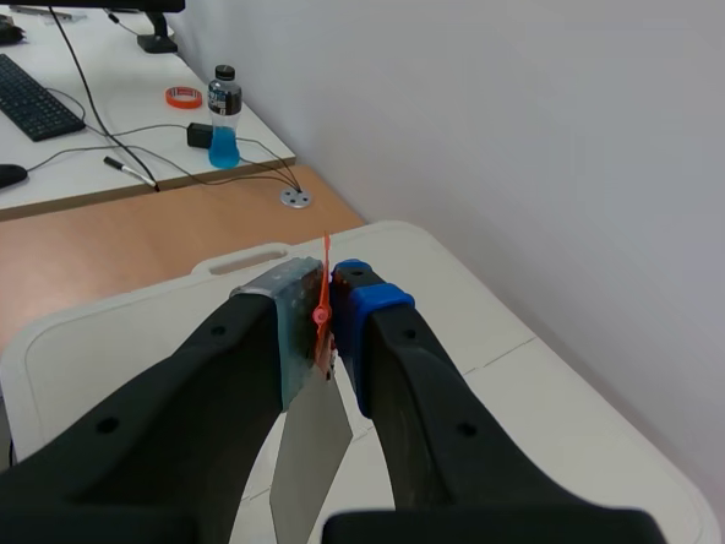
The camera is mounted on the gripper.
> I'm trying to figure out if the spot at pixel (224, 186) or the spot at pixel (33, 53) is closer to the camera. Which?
the spot at pixel (224, 186)
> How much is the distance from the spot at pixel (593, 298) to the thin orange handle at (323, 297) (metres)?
roughly 0.656 m
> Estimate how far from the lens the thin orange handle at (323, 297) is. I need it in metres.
roughly 0.127 m
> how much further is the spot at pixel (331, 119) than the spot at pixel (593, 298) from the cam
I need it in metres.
roughly 0.358 m
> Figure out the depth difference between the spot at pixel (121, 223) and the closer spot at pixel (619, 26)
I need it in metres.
roughly 0.377 m
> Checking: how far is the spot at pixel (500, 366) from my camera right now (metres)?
roughly 0.578 m
